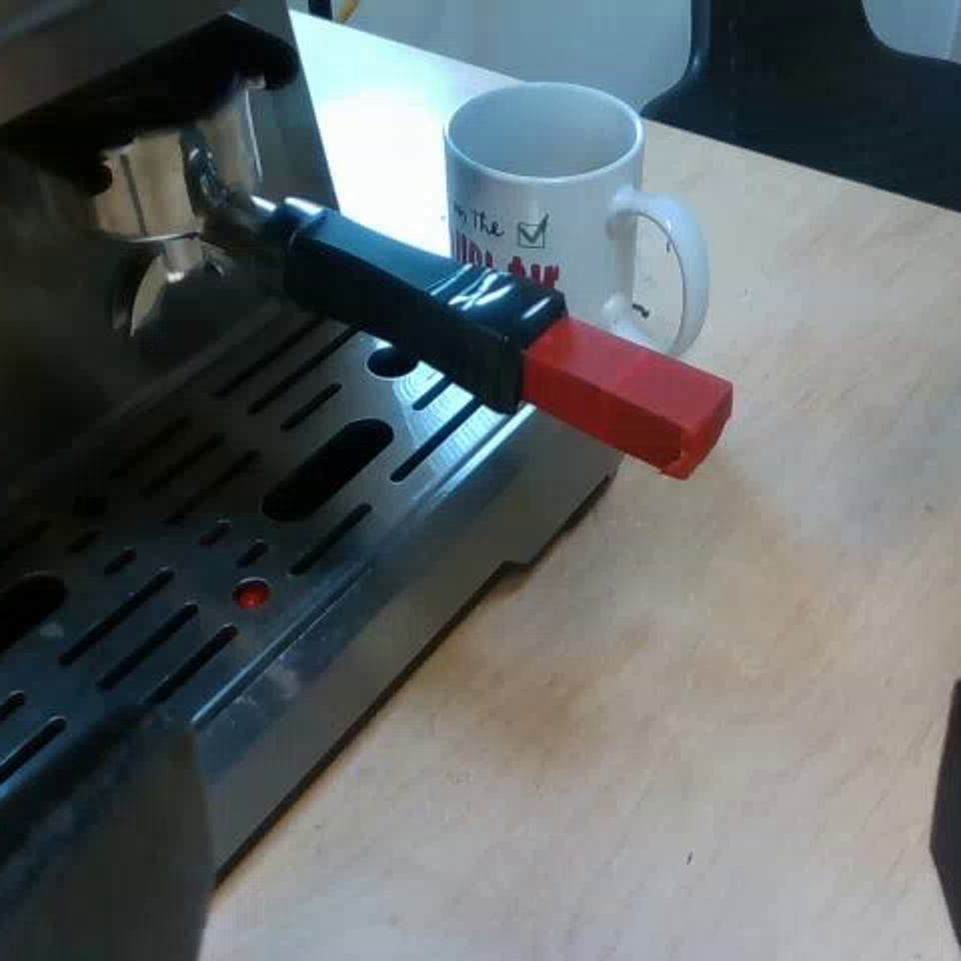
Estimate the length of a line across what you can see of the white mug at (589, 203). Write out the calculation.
Physical size ~ 11.7 cm
Edges: (444, 135), (706, 259)
Size in the image = sqrt((706 - 444)**2 + (259 - 135)**2) = 290 px
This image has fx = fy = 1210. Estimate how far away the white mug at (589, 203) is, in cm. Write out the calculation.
Distance = focal length * physical size / size in the image = 1210 * 11.7 / 290 = 48.8 cm
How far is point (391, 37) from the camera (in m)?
1.623
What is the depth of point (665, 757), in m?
0.390
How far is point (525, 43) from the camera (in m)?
1.513
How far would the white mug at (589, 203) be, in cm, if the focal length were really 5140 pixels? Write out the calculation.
Distance = focal length * physical size / size in the image = 5140 * 11.7 / 290 = 207.4 cm
